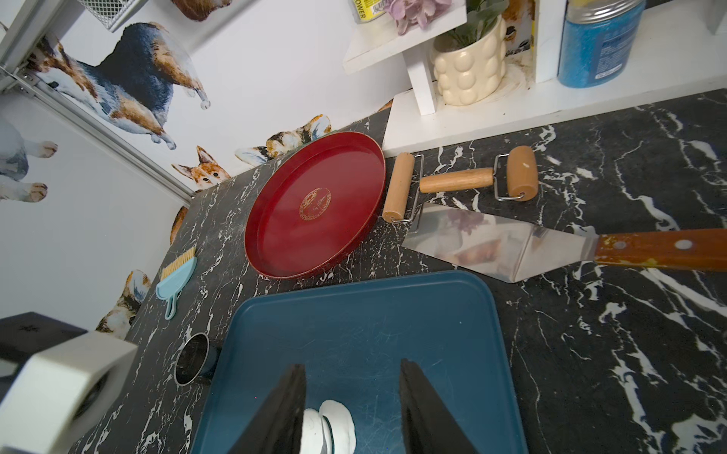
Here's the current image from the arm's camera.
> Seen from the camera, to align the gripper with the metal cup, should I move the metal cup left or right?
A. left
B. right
B.
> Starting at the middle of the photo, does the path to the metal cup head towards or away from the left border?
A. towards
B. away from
A.
